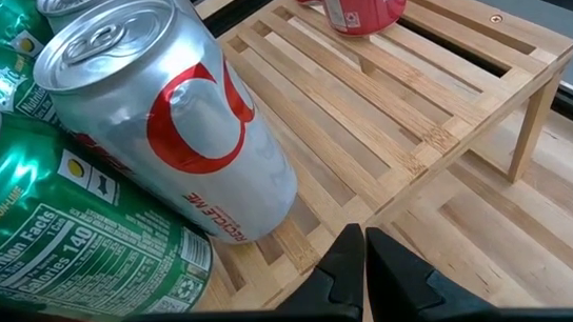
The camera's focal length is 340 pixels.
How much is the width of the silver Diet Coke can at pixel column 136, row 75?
2.2 in.
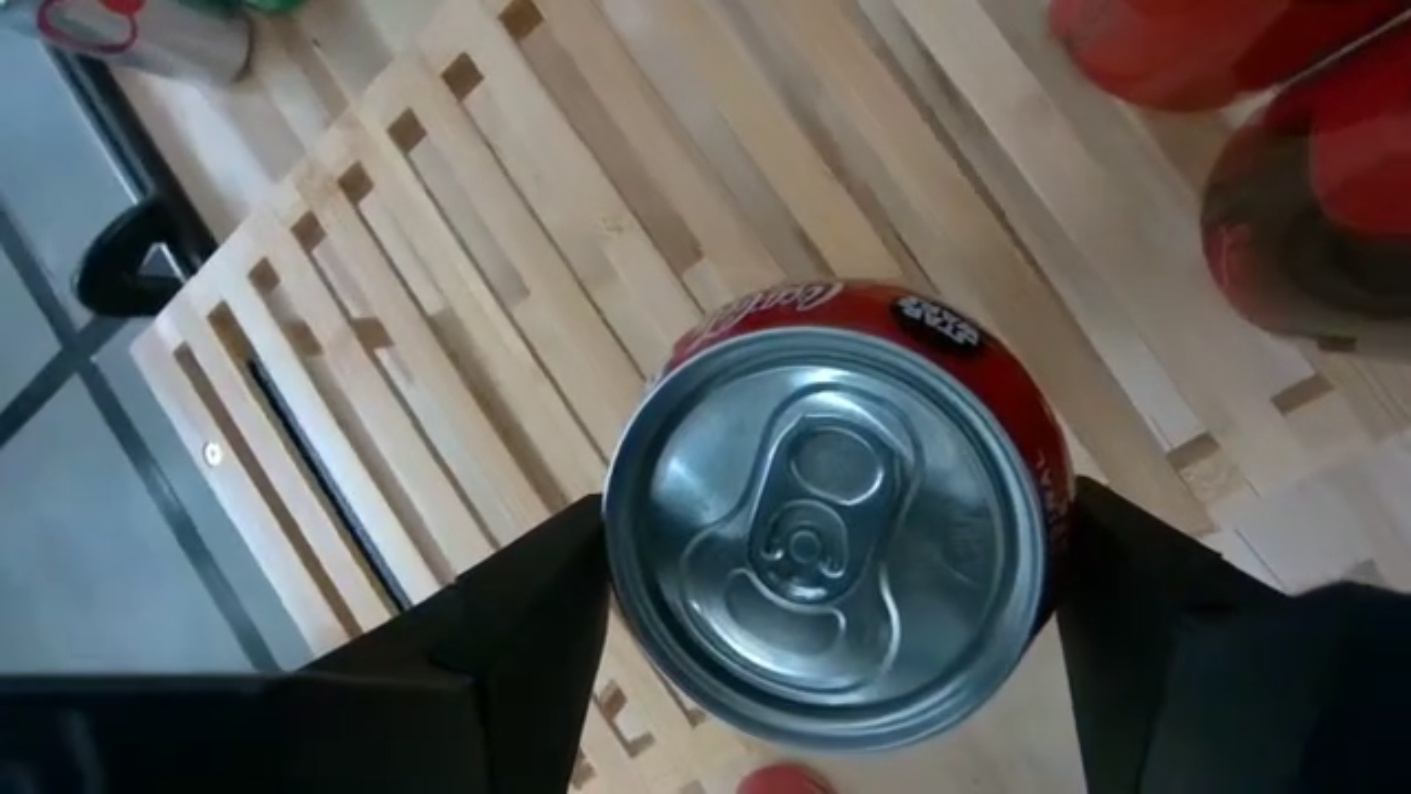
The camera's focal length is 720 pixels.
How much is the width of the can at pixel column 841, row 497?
2.2 in.
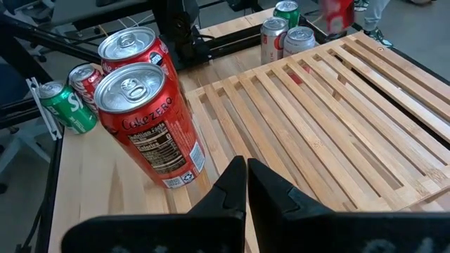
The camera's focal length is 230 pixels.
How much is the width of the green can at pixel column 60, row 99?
2.5 in.
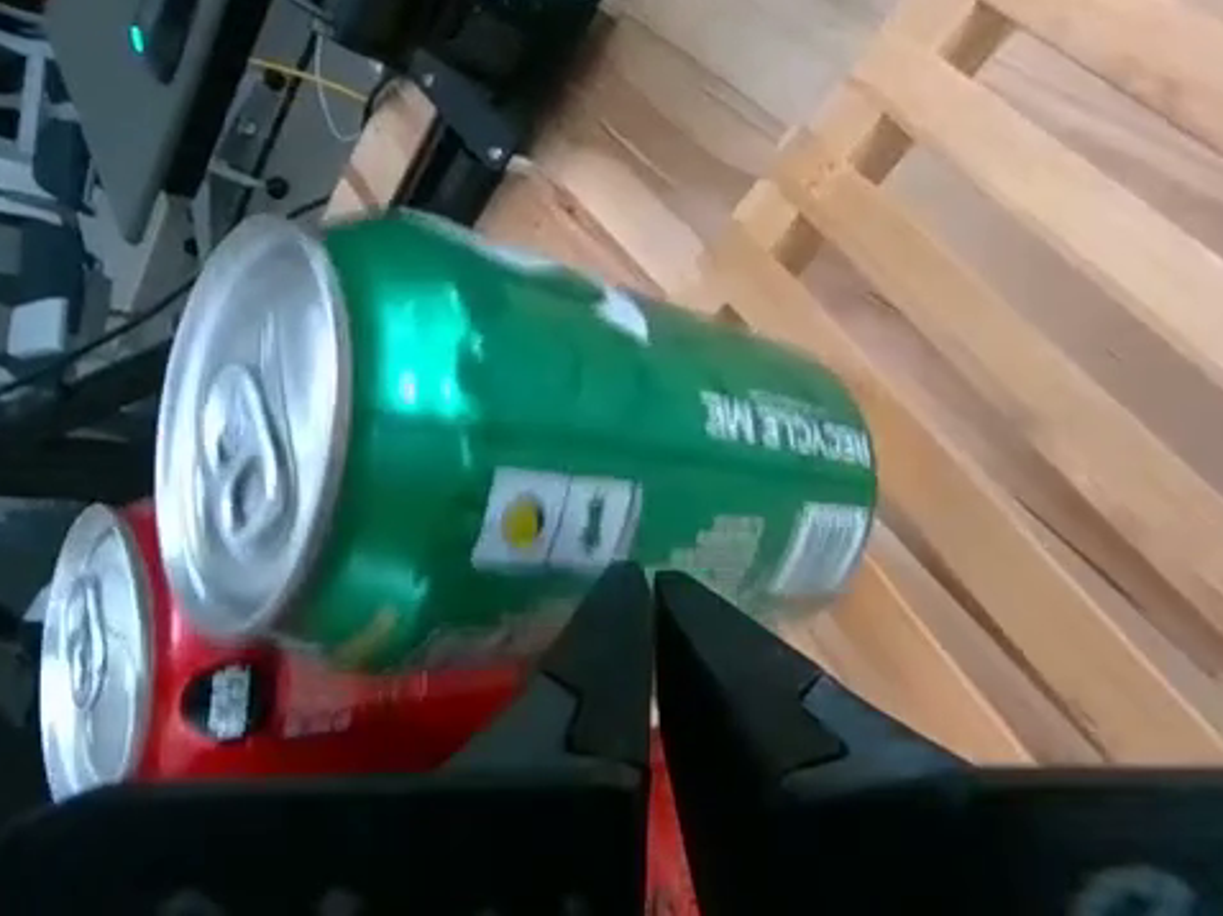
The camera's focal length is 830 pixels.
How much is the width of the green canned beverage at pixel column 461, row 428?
2.2 in.
